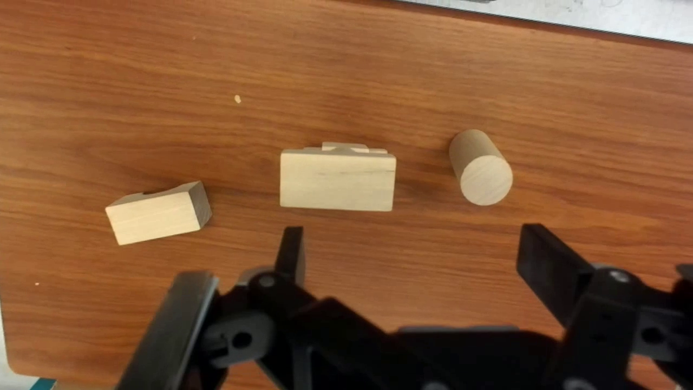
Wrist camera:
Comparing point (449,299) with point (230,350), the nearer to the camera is point (230,350).
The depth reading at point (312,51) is 273 mm.
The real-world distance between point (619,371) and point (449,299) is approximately 272 mm.
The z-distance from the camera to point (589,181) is 302 mm.
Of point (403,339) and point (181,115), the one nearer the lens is point (403,339).
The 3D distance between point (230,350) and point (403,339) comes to 52 mm.
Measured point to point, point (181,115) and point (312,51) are 106 mm apart.
